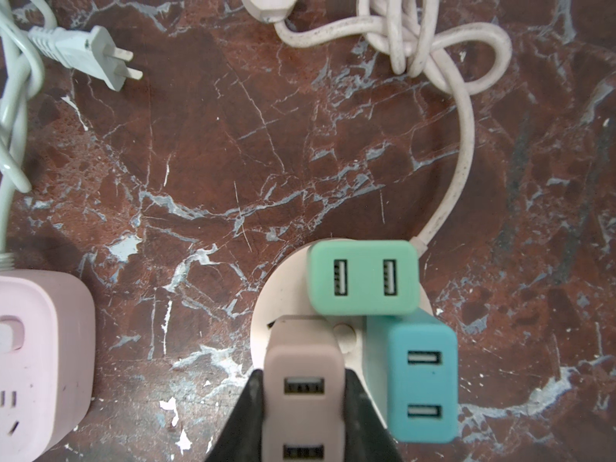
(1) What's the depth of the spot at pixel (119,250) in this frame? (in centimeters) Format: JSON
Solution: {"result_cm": 16.7}
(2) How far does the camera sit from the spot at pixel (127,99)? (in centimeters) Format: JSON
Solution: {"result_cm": 17.0}
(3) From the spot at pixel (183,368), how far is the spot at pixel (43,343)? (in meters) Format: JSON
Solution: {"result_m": 0.074}
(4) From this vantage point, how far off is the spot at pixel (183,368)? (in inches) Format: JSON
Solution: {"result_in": 6.5}
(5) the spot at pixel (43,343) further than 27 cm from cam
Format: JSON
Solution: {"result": false}
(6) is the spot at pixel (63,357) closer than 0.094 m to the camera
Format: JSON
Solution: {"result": false}
